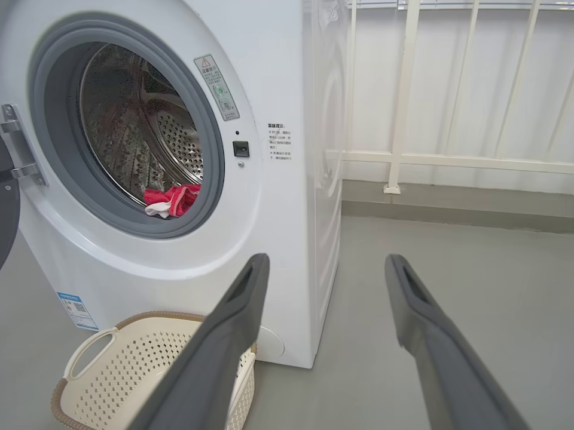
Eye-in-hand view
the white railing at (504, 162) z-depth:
40.0 inches
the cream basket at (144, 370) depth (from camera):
24.0 inches
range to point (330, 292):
28.7 inches
